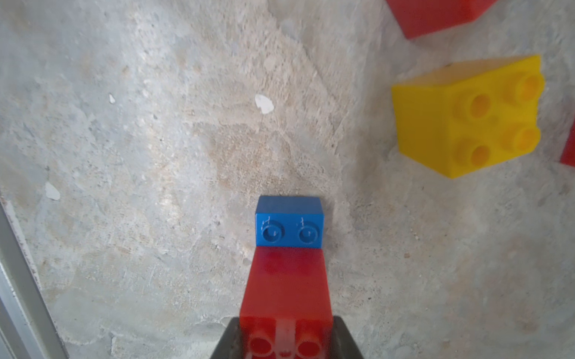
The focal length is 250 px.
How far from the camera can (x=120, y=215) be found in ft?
0.423

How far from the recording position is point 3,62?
10.3 cm

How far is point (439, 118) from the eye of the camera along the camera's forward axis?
0.299 feet

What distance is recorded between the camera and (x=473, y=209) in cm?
14.5

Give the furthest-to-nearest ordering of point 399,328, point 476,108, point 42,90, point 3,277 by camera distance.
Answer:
point 399,328
point 3,277
point 42,90
point 476,108

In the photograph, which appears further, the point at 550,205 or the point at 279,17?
the point at 550,205

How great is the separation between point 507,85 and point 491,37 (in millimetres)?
46

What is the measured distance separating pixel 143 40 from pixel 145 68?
1.0 cm

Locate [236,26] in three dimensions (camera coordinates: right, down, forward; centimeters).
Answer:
(-2.1, -5.9, 10.5)

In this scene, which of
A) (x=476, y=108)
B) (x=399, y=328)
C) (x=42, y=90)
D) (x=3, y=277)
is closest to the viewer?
(x=476, y=108)

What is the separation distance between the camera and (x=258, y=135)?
120 mm

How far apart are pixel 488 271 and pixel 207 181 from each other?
18.2 centimetres

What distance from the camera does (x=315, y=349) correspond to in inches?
3.26

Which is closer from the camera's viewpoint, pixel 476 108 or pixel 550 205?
pixel 476 108

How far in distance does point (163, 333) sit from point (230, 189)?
0.103 meters

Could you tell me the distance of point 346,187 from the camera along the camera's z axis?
0.134 m

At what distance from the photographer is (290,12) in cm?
10.5

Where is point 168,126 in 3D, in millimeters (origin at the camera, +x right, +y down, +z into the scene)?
(-55, -23, 116)

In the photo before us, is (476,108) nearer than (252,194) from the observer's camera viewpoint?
Yes

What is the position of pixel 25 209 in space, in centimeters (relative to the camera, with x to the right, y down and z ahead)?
(-13.1, 1.4, 12.4)

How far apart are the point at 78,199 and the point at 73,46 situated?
6.6cm

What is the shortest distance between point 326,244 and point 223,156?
74 mm

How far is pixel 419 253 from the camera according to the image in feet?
0.501
